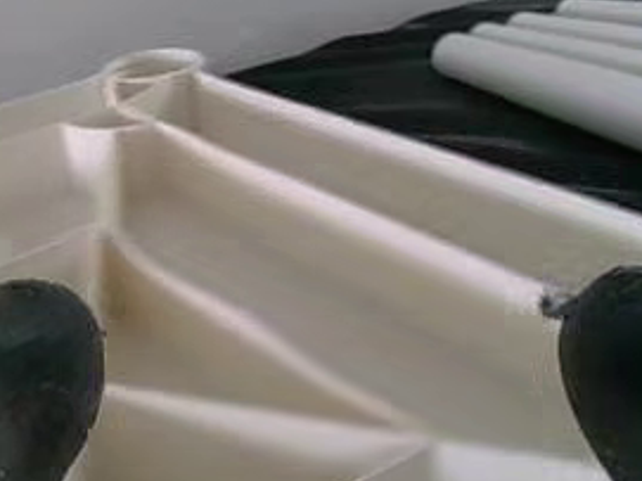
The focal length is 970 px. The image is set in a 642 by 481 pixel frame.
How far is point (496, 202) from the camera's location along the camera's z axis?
0.33 meters

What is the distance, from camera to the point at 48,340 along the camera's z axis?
0.09m

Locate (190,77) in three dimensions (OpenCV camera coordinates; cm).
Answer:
(-6.6, -8.2, 48.7)

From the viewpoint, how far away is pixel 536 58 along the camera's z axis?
1.703 ft

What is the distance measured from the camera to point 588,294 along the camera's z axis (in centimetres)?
10.1

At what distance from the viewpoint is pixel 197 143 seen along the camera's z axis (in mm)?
412

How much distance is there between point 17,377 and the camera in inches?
3.11

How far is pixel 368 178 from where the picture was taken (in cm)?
38.3

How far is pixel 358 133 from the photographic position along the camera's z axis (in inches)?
15.40

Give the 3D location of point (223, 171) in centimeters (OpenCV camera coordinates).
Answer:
(-4.1, -2.8, 39.8)

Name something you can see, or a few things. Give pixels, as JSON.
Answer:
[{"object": "ribbed underside", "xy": [266, 420]}]
